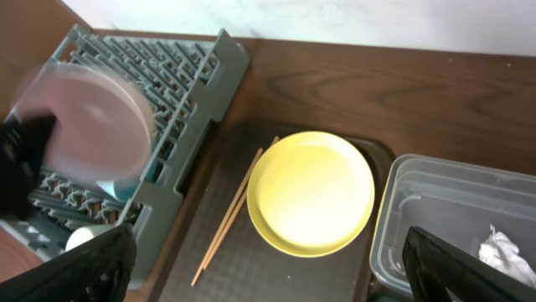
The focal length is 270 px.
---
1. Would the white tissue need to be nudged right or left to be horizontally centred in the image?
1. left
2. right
1
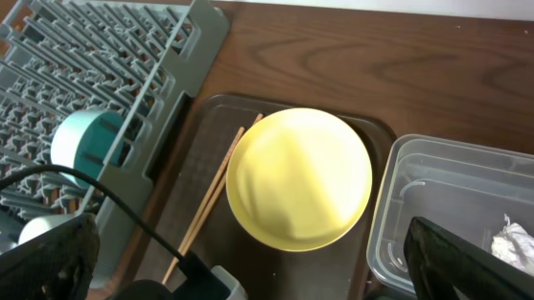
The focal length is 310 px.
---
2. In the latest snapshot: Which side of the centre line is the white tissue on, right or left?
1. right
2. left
1
